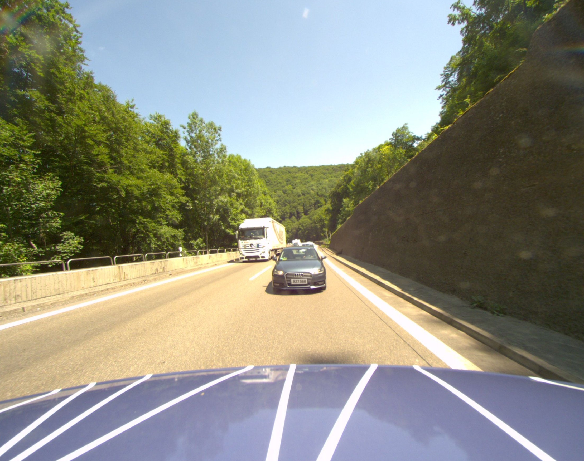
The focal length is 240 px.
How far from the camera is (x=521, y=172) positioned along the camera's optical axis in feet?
14.8

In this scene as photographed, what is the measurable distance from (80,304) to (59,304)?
0.47 meters

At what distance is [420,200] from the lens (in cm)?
859

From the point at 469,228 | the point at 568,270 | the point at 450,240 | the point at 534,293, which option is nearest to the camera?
the point at 568,270

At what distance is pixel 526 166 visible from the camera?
441cm

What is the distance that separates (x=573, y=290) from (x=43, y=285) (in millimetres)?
11985

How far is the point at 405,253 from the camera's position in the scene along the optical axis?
864cm

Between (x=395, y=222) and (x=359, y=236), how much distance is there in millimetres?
7187

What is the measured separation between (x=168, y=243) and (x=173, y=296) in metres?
16.3

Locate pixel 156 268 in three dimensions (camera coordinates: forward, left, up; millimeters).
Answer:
(12693, 7164, -2027)

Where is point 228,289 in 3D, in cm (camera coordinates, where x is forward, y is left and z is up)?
(900, 241, -225)

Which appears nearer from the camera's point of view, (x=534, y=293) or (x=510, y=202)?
(x=534, y=293)

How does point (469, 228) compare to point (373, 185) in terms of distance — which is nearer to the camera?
point (469, 228)

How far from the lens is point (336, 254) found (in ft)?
78.7

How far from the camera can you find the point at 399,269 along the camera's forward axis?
882 centimetres

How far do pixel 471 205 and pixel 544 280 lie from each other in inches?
103

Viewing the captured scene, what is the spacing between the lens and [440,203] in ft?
23.4

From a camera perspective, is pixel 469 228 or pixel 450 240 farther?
pixel 450 240

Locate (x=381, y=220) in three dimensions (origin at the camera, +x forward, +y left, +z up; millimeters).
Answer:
(12997, -4839, 505)

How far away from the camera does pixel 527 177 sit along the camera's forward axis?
435 cm

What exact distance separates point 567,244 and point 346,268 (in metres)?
10.9

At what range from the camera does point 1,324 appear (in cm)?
547

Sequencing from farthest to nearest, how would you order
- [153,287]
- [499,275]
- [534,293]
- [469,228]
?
[153,287] → [469,228] → [499,275] → [534,293]
